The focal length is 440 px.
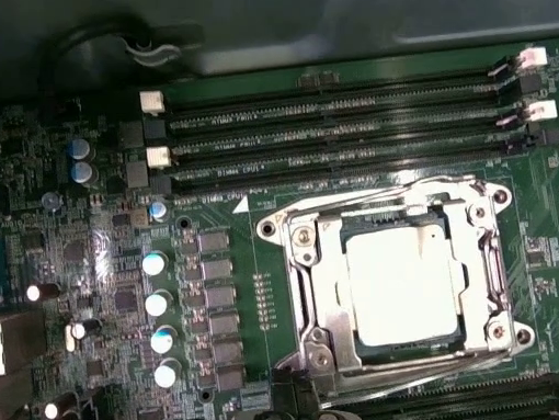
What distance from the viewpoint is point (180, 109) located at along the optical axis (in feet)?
0.55

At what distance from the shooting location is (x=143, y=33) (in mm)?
141

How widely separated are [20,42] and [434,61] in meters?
0.15

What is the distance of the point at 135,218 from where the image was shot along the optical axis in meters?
0.17

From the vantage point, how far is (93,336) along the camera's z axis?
162 mm

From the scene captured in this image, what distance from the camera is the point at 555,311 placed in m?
0.17

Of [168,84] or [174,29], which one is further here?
[168,84]

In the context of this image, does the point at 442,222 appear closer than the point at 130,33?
No

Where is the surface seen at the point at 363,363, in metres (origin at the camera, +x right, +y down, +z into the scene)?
(0.032, 0.058, 0.165)

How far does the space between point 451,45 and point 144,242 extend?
0.480ft

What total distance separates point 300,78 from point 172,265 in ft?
0.29

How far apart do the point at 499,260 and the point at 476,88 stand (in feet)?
0.23

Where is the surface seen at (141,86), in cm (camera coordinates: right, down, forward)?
(-5.5, -4.9, 17.1)

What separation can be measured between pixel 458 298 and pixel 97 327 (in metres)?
0.14

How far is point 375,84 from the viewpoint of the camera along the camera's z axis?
175mm

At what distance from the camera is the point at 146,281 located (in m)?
0.17

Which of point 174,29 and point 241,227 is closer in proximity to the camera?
point 174,29

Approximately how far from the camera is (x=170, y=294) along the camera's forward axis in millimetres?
164

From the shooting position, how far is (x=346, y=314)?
0.533ft

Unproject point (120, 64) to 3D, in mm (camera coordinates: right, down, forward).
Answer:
(-58, -53, 155)

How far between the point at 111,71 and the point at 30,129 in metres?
0.04
